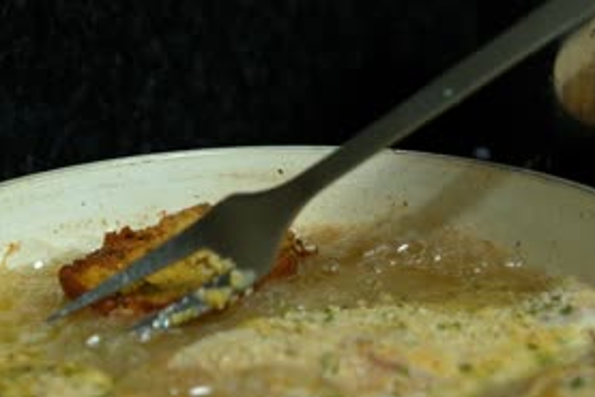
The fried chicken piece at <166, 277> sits 0.51 m from the camera.
